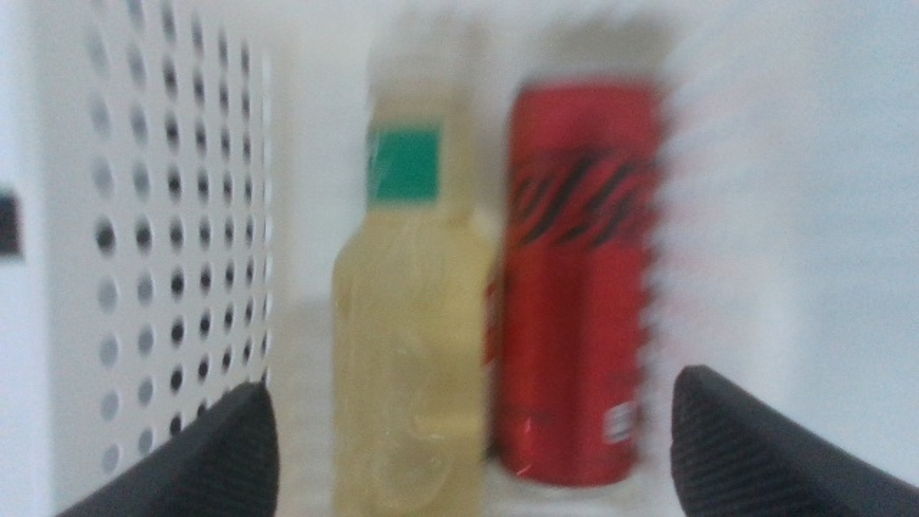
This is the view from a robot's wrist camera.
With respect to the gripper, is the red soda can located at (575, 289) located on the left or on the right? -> Right.
